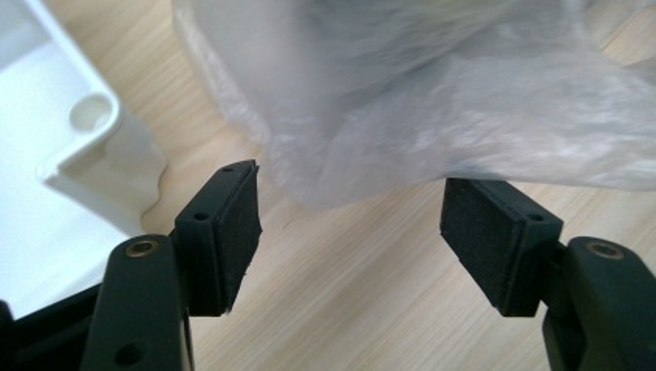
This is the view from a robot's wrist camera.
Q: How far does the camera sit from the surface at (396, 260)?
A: 17.7 cm.
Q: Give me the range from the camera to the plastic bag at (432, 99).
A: 11.8 cm.
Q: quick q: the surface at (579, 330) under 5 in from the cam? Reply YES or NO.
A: YES.
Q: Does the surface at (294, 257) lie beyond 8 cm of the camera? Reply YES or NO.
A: YES.
